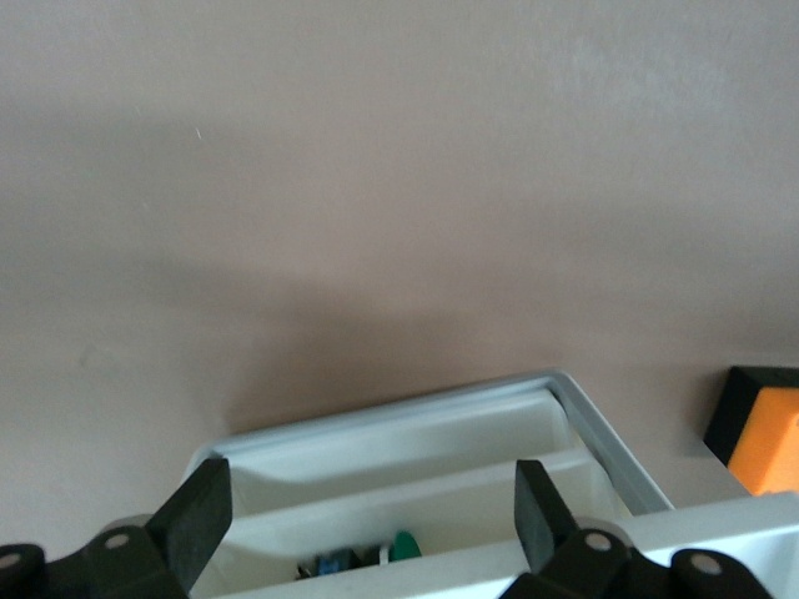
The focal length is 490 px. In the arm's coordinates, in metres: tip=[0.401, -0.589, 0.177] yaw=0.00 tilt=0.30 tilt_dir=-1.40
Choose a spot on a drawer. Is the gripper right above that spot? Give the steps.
Drawer: pixel (425, 493)
Where the gripper would land: (373, 294)
Offset right in the picture ≈ 0.027 m
Offset up in the picture ≈ -0.096 m
Picture right, in the arm's axes = (cos(yaw), sin(yaw)) = (cos(0.00), sin(0.00)) = (1.000, 0.000)
Picture up, in the arm's axes = (-sin(yaw), cos(yaw)) = (0.000, 1.000)
Move = offset right * picture right + offset up * picture up = 0.027 * (1.000, 0.000) + (-0.096) * (0.000, 1.000) = (0.027, -0.096) m
New position = tip + move = (0.401, -0.589) + (0.027, -0.096) = (0.428, -0.685) m
Distance to move = sqrt(0.027^2 + (-0.096)^2) = 0.100 m
Lined up (within 0.02 m)? 0.100 >= 0.02, so no
